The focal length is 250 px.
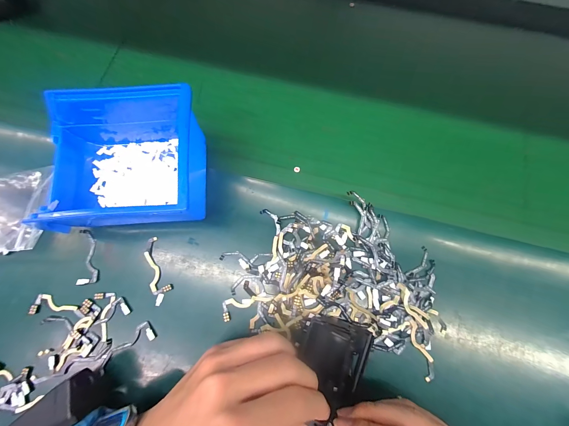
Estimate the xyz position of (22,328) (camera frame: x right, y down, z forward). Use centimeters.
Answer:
(-23.9, 10.5, 22.9)

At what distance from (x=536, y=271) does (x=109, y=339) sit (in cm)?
39.9

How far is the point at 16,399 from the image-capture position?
0.21 m

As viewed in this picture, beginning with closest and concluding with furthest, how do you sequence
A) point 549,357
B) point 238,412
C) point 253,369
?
point 238,412 < point 253,369 < point 549,357

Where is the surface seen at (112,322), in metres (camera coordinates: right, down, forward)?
(-0.157, 0.100, 0.229)

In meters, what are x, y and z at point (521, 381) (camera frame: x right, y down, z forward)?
(0.204, 0.145, 0.217)

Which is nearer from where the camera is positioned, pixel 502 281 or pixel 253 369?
pixel 253 369

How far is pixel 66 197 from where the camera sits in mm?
230

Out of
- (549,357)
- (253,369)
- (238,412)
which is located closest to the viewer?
(238,412)

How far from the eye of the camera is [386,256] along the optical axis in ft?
0.78

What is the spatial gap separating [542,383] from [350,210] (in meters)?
0.22

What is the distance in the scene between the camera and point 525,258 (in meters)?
0.24

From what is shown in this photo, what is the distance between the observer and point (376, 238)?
0.800 feet

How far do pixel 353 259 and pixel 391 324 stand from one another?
0.06 meters

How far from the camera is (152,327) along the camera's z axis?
0.749 feet

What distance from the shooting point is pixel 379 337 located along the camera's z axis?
223 millimetres

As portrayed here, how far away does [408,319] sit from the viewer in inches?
8.87

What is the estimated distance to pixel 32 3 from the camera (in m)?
0.35

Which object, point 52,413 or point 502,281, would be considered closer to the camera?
point 52,413

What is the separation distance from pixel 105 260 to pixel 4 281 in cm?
9.6

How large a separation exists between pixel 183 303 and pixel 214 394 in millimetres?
104

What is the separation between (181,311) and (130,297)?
0.05 m
